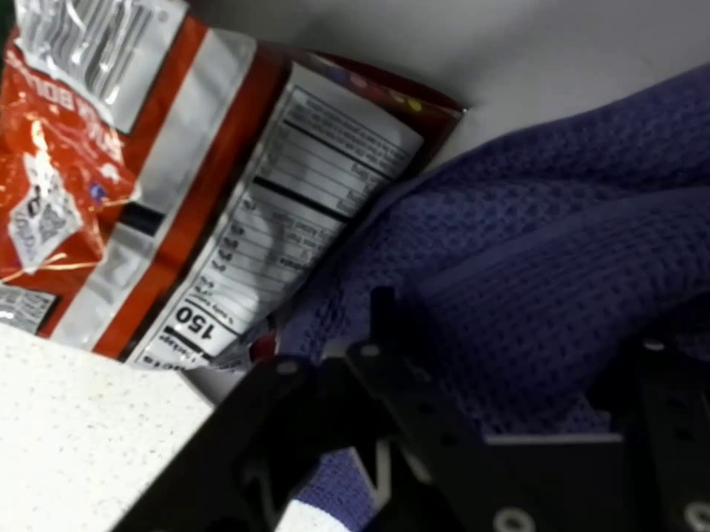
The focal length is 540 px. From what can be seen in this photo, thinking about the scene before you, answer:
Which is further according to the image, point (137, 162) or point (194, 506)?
point (137, 162)

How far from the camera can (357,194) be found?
0.536ft

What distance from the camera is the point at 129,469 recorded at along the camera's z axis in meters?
0.276

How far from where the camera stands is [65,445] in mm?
276

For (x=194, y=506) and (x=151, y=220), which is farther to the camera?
(x=151, y=220)

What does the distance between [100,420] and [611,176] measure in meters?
0.246

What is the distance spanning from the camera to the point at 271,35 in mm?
178

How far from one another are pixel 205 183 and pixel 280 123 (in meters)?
0.025

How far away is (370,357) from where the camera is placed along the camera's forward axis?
12.3 centimetres

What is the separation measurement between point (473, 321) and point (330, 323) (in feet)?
0.177

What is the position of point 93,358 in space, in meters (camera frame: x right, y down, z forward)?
(-0.118, 0.042, 0.250)

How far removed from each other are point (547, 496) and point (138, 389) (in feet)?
0.704

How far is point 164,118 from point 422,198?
2.85 inches

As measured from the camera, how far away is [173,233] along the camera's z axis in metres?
0.147

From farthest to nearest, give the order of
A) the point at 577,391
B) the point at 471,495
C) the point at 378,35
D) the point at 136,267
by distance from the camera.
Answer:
1. the point at 378,35
2. the point at 136,267
3. the point at 577,391
4. the point at 471,495

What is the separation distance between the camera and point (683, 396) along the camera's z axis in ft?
0.320

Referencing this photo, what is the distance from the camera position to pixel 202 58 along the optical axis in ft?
0.414

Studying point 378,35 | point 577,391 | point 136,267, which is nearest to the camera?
point 577,391

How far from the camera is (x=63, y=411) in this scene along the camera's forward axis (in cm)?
26.6

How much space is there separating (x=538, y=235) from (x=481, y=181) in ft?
0.087

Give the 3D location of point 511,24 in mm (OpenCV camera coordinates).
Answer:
(48, -75, 166)

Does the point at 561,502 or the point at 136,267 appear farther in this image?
the point at 136,267

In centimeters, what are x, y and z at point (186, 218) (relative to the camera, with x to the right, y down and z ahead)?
(-4.5, -1.3, 14.5)
